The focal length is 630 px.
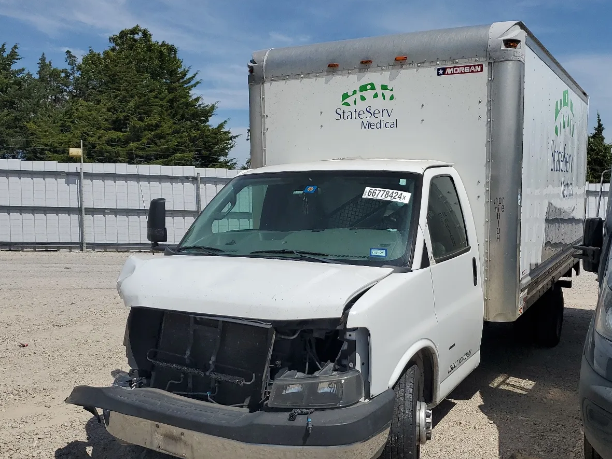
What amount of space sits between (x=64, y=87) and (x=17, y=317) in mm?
56878

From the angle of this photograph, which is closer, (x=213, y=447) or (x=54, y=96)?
(x=213, y=447)

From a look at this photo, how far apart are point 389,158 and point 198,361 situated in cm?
265

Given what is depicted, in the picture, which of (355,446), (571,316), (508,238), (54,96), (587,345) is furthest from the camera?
(54,96)

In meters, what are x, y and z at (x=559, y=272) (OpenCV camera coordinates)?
(3.10, 0.52, 7.57)

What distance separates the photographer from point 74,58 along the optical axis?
60.4 meters

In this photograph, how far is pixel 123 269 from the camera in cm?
434

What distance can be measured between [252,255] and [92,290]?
25.7ft

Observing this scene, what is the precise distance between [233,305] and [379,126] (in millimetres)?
2783

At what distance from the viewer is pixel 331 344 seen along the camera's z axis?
369 centimetres

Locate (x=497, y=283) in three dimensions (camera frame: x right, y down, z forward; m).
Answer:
(1.62, 0.46, 5.25)

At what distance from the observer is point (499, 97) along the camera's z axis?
5.13 m

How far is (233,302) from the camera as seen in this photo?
348cm

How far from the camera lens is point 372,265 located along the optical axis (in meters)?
4.03

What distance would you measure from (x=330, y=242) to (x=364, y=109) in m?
1.90

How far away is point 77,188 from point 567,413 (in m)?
14.7

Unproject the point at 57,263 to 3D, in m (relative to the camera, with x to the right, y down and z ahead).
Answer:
(-5.82, 0.81, 15.04)

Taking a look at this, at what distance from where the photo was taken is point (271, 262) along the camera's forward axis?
4.02m

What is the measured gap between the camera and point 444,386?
4.49 metres

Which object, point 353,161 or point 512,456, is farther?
point 353,161

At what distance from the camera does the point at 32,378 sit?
20.0ft

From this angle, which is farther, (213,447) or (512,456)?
(512,456)

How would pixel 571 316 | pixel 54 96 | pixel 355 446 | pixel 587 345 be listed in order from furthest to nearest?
1. pixel 54 96
2. pixel 571 316
3. pixel 587 345
4. pixel 355 446
